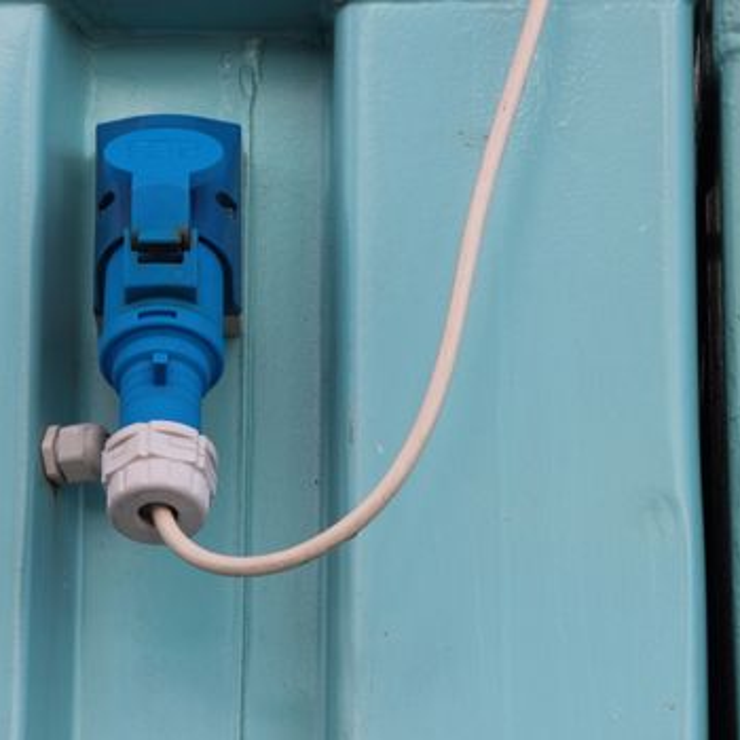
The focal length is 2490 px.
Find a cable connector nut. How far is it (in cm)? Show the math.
Position in the image: (159, 476)
Edges: (106, 512), (210, 442)
Apparent size = sqrt((210 - 106)**2 + (512 - 442)**2) = 125 px
Real size ~ 6.5 cm
Distance = focal length * real size / apparent size = 2490 * 6.5 / 125 = 129.5 cm
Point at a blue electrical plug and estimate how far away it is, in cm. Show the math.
Position in the image: (163, 303)
Edges: (155, 540), (172, 117)
Apparent size = sqrt((172 - 155)**2 + (540 - 117)**2) = 423 px
Real size ~ 23.4 cm
Distance = focal length * real size / apparent size = 2490 * 23.4 / 423 = 137.7 cm
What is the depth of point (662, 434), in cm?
136.7
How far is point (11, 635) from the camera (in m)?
1.363
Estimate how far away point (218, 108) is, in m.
1.519
